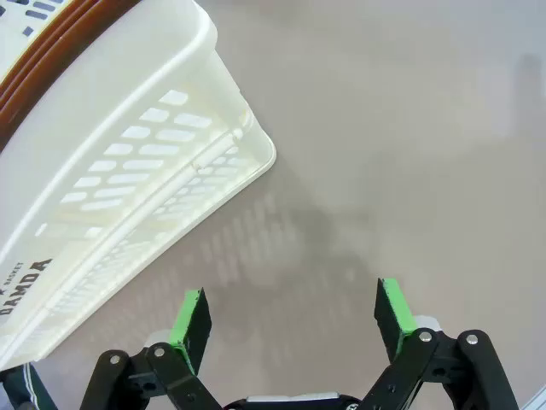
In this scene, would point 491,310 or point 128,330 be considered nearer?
point 491,310

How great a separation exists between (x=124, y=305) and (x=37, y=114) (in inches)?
9.55

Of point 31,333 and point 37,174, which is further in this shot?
point 31,333

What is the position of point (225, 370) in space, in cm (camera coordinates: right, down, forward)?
(-4.2, 14.0, 24.4)

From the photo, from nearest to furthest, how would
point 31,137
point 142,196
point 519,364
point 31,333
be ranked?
point 31,137 → point 142,196 → point 31,333 → point 519,364

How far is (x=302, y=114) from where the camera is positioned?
258 mm

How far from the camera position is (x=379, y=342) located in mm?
227

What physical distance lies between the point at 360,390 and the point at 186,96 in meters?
0.251

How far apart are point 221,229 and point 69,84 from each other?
0.645ft

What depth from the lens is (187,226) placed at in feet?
0.814

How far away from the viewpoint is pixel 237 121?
160 mm

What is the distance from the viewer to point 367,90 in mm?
251

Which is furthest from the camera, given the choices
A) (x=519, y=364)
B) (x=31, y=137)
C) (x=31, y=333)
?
(x=519, y=364)

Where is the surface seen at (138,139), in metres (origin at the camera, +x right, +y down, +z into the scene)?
(-0.055, -0.028, 0.115)

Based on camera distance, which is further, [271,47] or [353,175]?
[271,47]

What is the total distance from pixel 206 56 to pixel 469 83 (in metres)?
0.262

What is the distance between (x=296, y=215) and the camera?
0.818 feet

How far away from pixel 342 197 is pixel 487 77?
19.8cm

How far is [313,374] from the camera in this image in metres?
0.232

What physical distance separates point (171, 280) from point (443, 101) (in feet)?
0.964

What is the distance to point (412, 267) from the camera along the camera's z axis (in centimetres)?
23.0

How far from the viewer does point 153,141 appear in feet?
0.407

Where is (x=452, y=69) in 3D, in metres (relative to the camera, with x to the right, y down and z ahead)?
(0.172, -0.134, 0.241)
